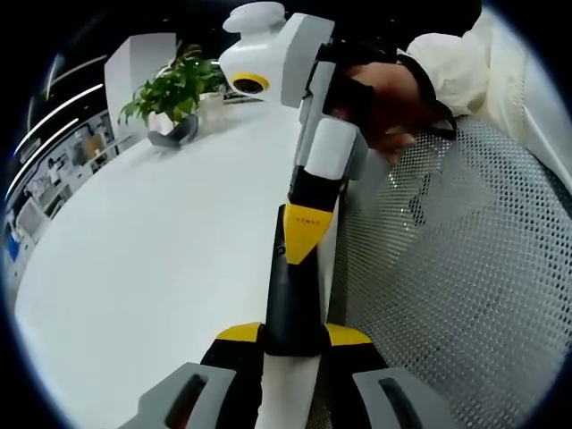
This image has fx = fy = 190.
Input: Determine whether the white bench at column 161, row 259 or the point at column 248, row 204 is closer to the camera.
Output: the white bench at column 161, row 259
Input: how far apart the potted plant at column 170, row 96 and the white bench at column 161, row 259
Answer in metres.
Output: 0.561 m
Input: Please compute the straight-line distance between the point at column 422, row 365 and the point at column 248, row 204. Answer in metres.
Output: 0.239 m
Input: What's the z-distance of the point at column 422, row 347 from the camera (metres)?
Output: 0.078 m
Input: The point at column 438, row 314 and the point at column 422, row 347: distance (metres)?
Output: 0.022 m
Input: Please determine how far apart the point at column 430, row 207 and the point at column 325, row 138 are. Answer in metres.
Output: 0.093 m
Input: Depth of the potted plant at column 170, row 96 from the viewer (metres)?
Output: 0.384 m
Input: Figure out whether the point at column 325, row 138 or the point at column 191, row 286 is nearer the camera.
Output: the point at column 325, row 138
